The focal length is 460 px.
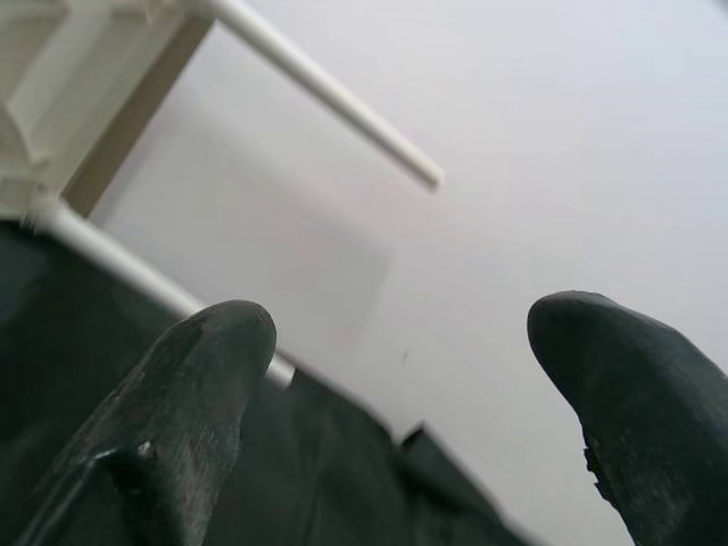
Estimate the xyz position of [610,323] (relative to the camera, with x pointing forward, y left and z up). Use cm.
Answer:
(7.8, -4.2, -1.0)

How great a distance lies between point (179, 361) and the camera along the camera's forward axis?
0.221 feet

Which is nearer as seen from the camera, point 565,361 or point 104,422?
point 104,422

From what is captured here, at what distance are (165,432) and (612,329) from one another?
7.1 cm

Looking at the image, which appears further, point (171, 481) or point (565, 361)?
point (565, 361)

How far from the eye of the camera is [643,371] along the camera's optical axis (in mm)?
69

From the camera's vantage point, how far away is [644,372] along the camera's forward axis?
0.068 m

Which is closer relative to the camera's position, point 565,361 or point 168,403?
point 168,403

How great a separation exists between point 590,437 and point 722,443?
22 millimetres

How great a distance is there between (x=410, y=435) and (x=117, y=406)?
0.720 metres

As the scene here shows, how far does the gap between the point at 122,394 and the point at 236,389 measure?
2.2cm

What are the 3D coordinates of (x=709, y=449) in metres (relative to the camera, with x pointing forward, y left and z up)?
(0.059, -0.044, -0.024)

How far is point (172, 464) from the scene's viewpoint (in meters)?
0.059

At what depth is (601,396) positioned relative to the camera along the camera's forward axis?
0.076 meters

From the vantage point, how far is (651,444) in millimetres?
66

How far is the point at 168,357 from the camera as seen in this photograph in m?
0.068

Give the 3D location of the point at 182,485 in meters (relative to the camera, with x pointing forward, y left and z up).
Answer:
(0.062, 0.025, -0.030)

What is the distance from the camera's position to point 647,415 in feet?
0.218

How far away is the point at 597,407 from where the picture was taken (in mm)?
76
